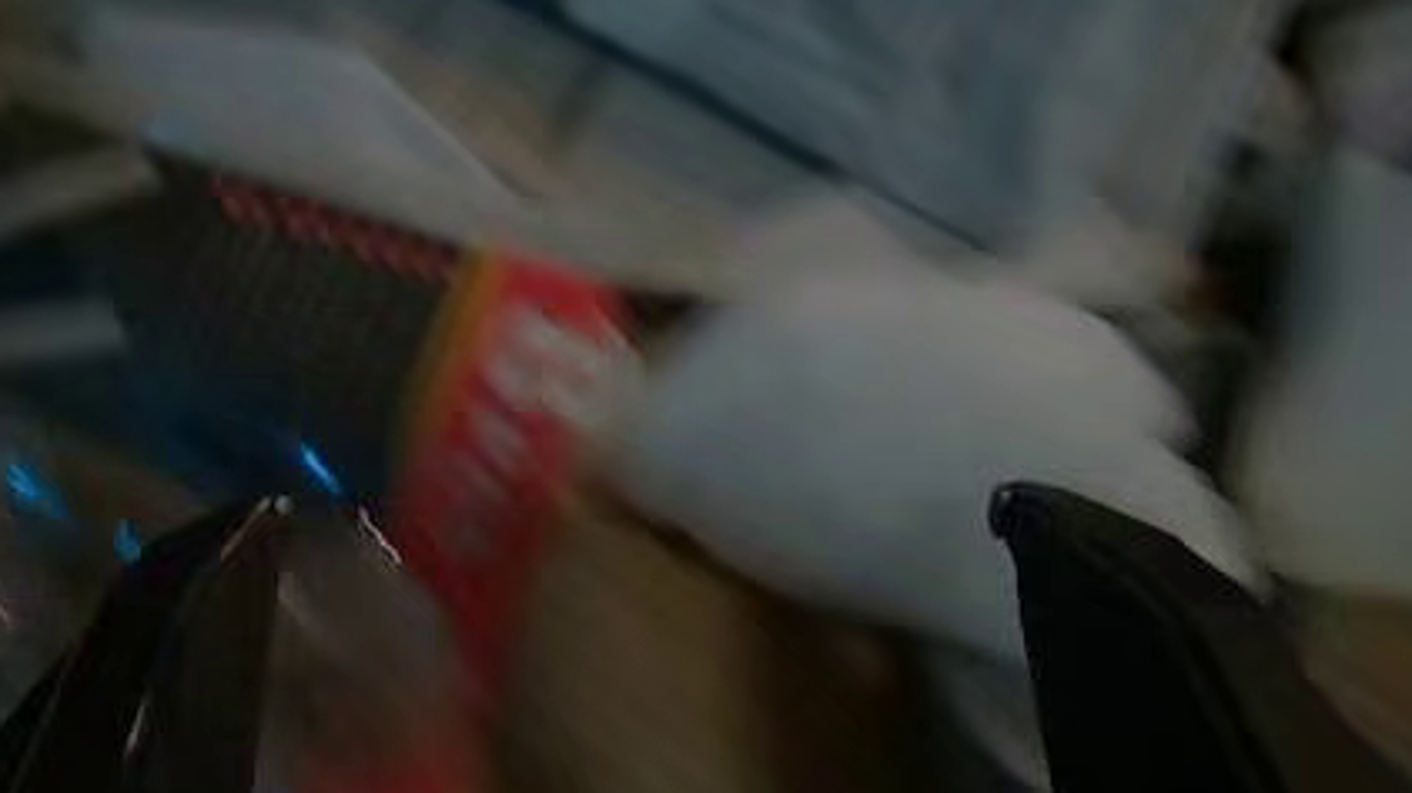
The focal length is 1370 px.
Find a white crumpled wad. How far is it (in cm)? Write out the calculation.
Location: (911, 413)
Edge pixels: (888, 622), (1012, 290)
Span in pixels = √((1012 - 888)² + (622 - 290)²) = 354 px
Physical span ≈ 3.3 cm
Distance = focal length × physical span / span in pixels = 1370 × 3.3 / 354 = 12.8 cm
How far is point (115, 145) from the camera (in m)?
0.13
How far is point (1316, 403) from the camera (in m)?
0.13
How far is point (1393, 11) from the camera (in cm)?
15.0
